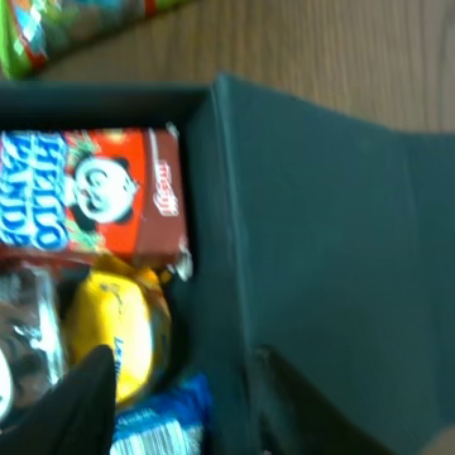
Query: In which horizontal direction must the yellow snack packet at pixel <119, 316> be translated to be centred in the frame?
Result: right
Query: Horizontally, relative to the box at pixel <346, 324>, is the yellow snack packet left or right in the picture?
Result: left
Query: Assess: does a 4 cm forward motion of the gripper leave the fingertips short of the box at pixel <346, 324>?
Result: yes
